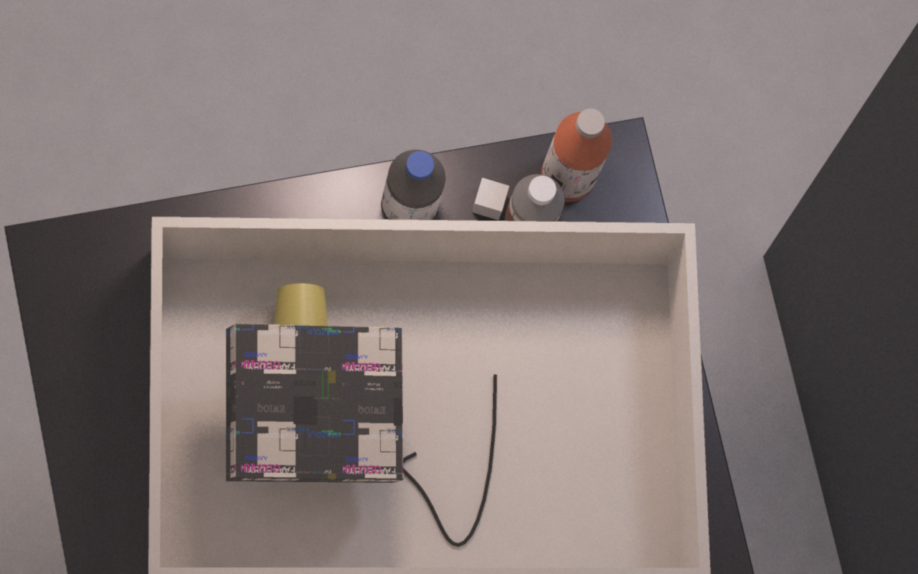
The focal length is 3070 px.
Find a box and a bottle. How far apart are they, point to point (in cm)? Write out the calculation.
Box: pixel (314, 404), depth ~ 330.4 cm
Bottle: pixel (578, 153), depth ~ 339.4 cm
Difference in the image plane ~ 39.7 cm
Depth difference = 339.4 - 330.4 = 9.0 cm
Total distance = sqrt(difference in the image plane**2 + depth difference**2) = sqrt(39.7**2 + 9.0**2) = 40.7 cm
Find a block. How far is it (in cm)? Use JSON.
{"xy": [490, 199], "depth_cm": 348.7}
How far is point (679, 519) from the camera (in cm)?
342.2
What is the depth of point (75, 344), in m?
3.422
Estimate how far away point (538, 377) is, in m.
3.462
